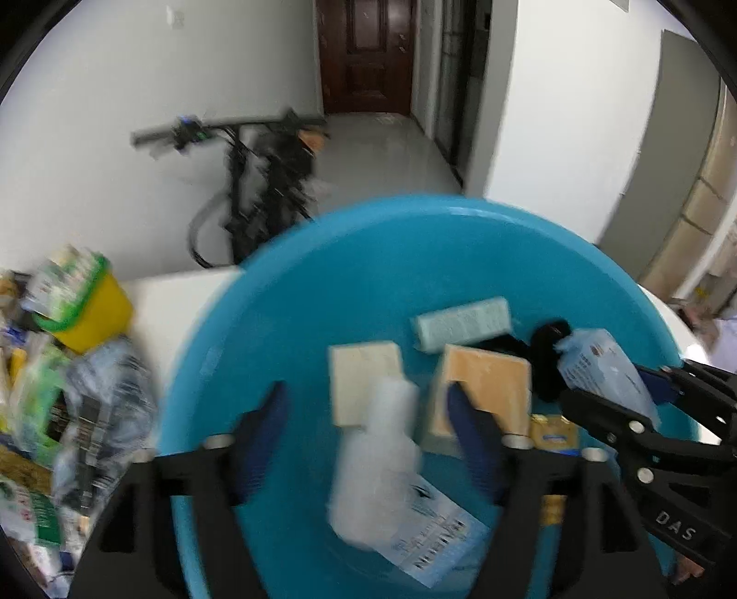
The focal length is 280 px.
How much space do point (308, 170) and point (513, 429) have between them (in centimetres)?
214.0

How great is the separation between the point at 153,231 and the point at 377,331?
84.3 cm

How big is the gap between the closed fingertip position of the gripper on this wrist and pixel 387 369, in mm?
38

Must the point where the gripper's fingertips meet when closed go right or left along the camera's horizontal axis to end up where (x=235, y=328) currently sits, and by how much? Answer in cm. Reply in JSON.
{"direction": "left", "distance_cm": 6.9}

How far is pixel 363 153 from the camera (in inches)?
87.58

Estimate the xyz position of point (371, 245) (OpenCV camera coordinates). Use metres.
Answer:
(0.003, -0.045, 0.192)

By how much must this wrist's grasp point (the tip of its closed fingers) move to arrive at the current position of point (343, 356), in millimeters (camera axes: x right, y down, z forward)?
(-15, -7, 41)

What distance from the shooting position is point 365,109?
304.3cm

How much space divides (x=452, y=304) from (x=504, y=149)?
126.6 centimetres

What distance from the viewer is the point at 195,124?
0.404 metres

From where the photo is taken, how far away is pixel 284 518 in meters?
0.126

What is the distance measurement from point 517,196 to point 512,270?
1.391 metres

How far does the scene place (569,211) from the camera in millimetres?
1284

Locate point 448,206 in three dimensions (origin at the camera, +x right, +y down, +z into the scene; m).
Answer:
(0.062, -0.080, 0.200)

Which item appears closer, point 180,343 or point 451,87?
point 180,343

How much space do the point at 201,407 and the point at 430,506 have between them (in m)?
0.139

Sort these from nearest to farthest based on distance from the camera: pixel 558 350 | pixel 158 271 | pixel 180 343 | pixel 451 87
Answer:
pixel 558 350 → pixel 180 343 → pixel 158 271 → pixel 451 87

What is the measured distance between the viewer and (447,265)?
0.215m

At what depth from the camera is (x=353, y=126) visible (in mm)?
2753

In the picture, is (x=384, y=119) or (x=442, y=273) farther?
(x=384, y=119)

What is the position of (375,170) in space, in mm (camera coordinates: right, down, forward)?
(59, -1084, 1998)

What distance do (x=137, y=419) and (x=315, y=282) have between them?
0.669 ft

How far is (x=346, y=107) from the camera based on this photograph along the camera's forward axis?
300.6 centimetres

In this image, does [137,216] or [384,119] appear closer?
[137,216]

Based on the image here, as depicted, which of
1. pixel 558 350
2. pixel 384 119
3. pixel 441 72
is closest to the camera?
pixel 558 350

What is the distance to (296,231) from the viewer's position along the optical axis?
17.7 cm

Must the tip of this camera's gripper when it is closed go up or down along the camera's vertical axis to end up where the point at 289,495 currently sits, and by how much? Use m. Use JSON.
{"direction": "down", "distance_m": 0.077}
